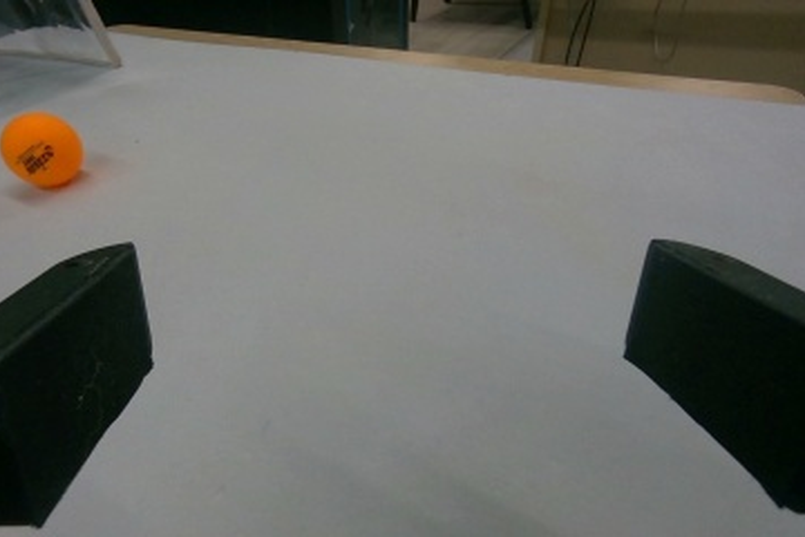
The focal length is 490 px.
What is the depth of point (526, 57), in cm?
240.8
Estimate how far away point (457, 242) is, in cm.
21.6
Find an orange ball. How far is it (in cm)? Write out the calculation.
Pixel: (41, 148)
Edge pixels: (41, 112), (41, 186)
Apparent size = 186 - 112 = 74 px
Actual size ≈ 4.0 cm
Distance = focal length * actual size / apparent size = 490 * 4.0 / 74 = 26.5 cm
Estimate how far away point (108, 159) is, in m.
0.305
